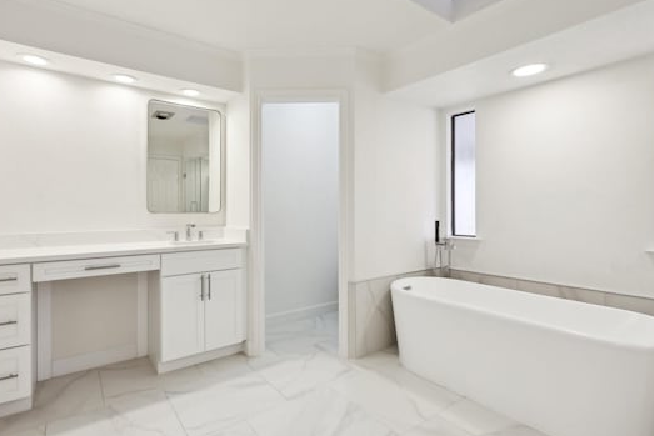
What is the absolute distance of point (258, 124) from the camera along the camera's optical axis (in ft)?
9.28

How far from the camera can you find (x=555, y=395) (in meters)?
1.91

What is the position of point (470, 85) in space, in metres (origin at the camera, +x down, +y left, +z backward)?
(-1.02, -1.10, -2.81)

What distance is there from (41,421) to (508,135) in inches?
147

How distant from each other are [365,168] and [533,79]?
4.46ft

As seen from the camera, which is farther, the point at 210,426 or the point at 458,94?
the point at 458,94

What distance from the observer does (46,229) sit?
93.7 inches

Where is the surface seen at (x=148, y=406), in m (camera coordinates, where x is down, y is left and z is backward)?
(1.13, 1.08, -2.08)

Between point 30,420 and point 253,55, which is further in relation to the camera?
point 253,55

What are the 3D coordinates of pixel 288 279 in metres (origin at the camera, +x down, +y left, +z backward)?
(0.67, 0.43, -3.87)

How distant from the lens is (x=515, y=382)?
6.77ft

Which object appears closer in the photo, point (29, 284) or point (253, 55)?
point (29, 284)

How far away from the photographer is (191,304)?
2575 mm

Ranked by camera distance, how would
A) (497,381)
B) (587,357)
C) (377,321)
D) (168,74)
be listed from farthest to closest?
(377,321), (168,74), (497,381), (587,357)

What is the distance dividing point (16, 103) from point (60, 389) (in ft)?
6.34

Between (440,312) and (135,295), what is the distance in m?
2.32

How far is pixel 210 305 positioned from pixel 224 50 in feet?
6.54

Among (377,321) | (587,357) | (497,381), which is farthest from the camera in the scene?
(377,321)

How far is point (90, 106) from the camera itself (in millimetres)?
2547

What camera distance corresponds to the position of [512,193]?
2996 millimetres

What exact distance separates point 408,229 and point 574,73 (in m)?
1.63

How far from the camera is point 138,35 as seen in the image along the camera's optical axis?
94.7 inches

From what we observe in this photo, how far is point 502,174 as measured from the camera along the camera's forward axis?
3.06 metres
